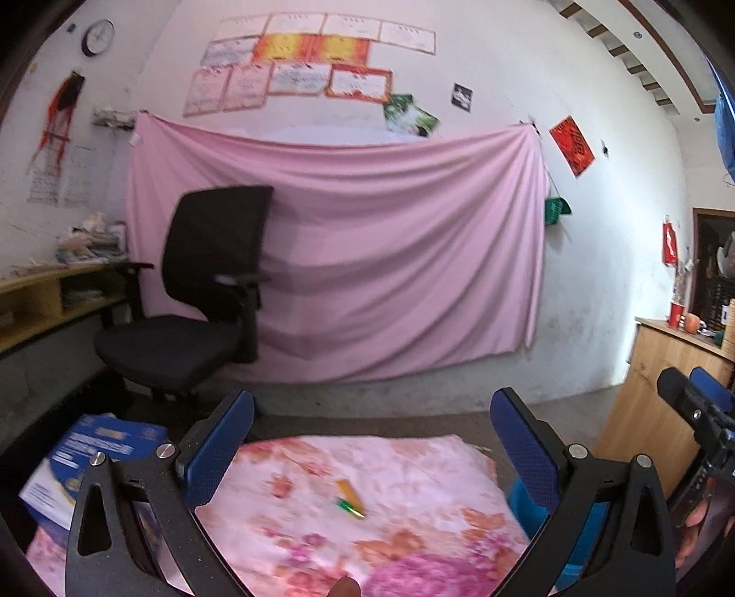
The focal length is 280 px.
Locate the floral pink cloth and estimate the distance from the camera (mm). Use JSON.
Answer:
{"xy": [414, 478], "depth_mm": 336}

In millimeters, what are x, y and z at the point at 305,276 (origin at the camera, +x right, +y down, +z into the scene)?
(-232, -123, 1021)

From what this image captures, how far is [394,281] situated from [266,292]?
0.49 metres

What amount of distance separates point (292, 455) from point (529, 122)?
1.68 meters

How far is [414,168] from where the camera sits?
3.282 feet

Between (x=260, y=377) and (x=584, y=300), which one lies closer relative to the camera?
(x=260, y=377)

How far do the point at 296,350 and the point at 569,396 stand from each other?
1.73 metres

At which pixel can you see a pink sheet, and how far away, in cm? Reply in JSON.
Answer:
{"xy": [368, 257], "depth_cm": 104.1}

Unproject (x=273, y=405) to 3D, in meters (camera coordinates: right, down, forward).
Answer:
(-0.432, 0.438, 1.181)

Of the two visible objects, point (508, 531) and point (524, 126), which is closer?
point (508, 531)

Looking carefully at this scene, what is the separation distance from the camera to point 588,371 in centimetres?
146.1

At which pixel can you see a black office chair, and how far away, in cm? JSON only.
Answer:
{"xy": [198, 294], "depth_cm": 87.7}

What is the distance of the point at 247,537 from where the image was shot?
0.631ft

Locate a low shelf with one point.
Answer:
(42, 299)

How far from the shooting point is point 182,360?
0.55 m

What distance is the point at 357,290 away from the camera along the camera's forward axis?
1.08 metres

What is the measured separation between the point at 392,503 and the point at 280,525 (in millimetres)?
142

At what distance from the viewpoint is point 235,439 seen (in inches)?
3.42

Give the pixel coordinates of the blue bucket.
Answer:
(528, 505)

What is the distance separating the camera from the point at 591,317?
53.78 inches

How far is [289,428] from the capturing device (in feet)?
3.68

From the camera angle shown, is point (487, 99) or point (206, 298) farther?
point (487, 99)
